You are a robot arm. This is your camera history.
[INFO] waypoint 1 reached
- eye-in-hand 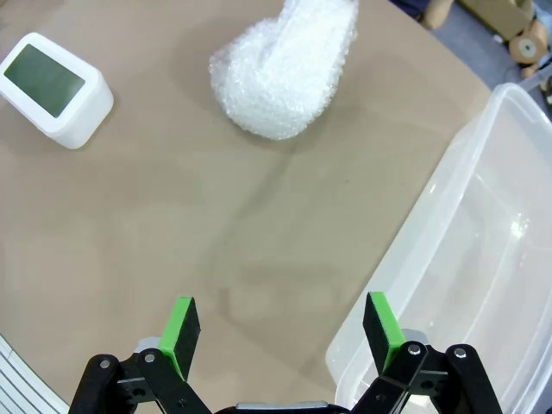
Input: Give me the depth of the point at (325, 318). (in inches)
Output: 10.4 inches
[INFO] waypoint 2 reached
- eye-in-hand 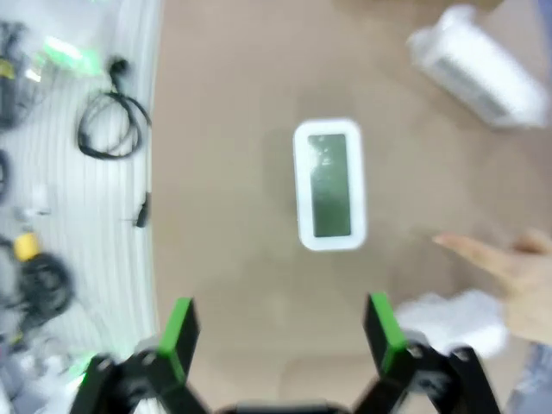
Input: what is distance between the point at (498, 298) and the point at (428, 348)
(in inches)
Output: 15.2 inches
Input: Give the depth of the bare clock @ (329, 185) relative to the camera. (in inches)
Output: 12.7 inches
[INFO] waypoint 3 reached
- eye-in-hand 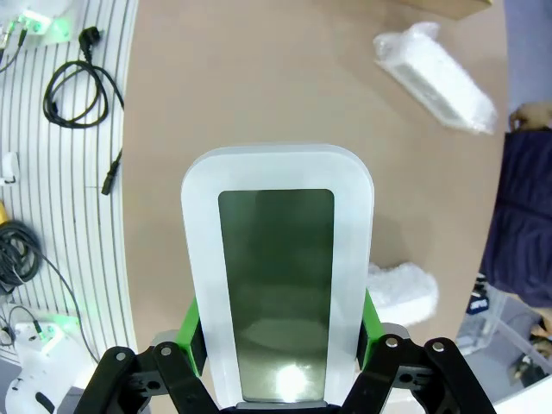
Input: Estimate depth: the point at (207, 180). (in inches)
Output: 3.8 inches
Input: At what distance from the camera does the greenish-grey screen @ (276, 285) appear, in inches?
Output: 4.3 inches
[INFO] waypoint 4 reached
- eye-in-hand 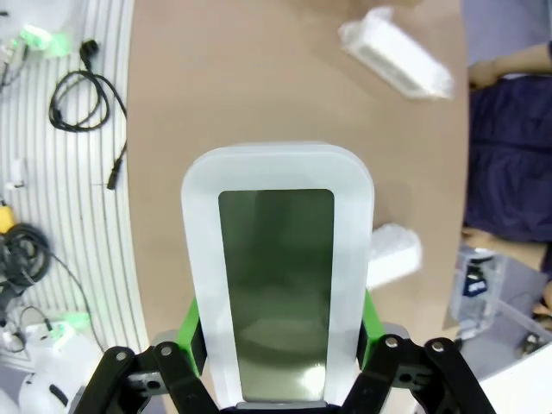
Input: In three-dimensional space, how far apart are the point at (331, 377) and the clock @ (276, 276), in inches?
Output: 2.2 inches
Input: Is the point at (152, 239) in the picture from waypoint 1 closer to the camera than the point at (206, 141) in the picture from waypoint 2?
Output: yep
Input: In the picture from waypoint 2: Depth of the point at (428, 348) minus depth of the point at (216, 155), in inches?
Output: -11.1 inches
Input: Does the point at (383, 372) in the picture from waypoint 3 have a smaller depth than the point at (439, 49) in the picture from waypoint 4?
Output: yep
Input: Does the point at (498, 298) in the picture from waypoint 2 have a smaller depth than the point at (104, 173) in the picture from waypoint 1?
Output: nope
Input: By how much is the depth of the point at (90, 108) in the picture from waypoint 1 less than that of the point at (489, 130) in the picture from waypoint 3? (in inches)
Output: 4.7 inches
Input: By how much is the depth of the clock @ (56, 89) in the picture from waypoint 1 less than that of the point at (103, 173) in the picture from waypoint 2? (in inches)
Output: 12.6 inches
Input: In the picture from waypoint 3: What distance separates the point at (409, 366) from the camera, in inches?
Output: 3.4 inches
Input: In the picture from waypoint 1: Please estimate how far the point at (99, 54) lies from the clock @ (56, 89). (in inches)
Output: 3.2 inches
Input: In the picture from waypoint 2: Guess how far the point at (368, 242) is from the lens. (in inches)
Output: 14.6 inches
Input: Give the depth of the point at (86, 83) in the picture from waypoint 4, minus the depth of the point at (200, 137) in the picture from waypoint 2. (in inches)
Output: 6.0 inches
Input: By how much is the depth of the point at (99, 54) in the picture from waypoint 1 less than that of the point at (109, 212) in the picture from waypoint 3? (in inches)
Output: 10.9 inches
